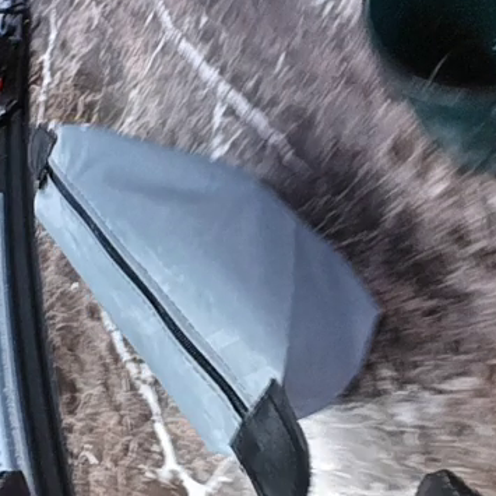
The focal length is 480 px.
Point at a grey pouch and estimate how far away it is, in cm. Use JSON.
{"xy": [249, 317], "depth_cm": 15.5}
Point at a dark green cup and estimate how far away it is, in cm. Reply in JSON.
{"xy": [478, 16], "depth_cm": 19.1}
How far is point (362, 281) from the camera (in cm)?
23.3
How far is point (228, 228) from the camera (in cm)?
18.3
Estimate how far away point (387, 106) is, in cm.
24.3
